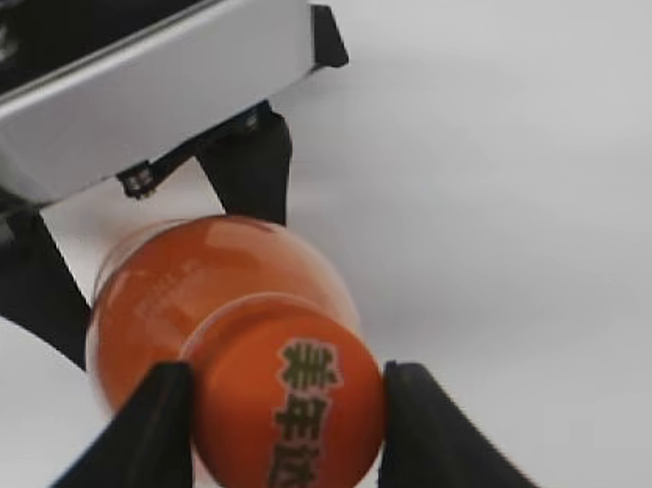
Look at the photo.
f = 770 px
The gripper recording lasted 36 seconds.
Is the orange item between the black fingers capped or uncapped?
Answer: It is capped.
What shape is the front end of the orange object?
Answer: Round
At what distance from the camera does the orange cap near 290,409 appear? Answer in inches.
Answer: 4.2 in.
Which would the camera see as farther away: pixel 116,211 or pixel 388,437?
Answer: Pixel 116,211.
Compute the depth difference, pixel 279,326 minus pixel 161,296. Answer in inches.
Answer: -1.6 in.
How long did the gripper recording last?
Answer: It lasted 36 seconds.
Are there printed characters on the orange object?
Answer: Yes, there are
